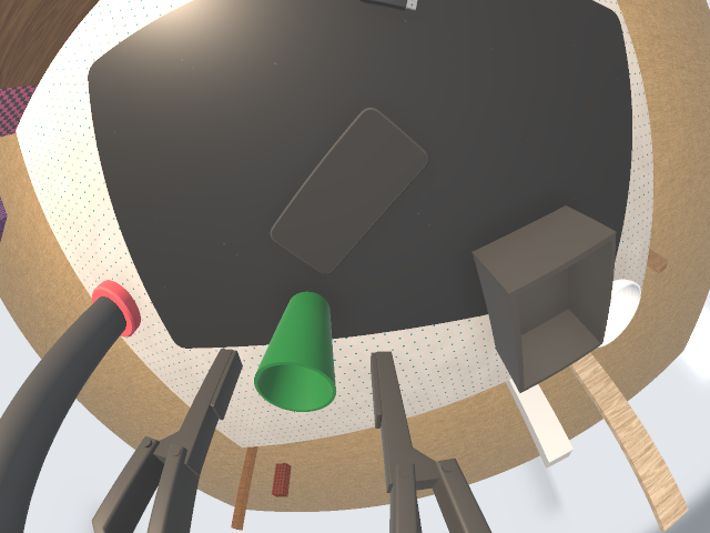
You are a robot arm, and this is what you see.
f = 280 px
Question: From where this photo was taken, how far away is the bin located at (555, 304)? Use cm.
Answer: It's roughly 31.6 centimetres from the lens.

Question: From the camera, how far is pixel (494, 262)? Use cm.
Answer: Depth: 24.6 centimetres.

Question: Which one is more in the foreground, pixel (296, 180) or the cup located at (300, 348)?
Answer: It looks like the cup located at (300, 348) is nearer.

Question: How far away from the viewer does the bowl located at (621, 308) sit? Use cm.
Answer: 30.7 centimetres.

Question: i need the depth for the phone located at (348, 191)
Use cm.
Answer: Approximately 24.0 centimetres.

